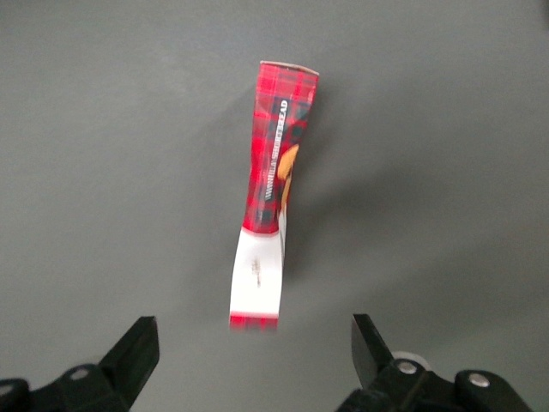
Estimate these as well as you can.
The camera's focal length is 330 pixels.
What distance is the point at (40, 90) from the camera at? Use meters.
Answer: From where the picture was taken, the point at (40, 90) is about 0.311 m away.
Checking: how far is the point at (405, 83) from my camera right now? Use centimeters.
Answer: The point at (405, 83) lies at roughly 32.1 cm from the camera.
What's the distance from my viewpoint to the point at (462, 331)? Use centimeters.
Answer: The distance between the lens and the point at (462, 331) is 41.4 cm.
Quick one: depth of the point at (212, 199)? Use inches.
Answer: The camera sees the point at (212, 199) at a depth of 13.7 in.
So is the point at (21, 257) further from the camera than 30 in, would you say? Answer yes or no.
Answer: no
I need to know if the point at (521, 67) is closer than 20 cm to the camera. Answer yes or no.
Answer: no
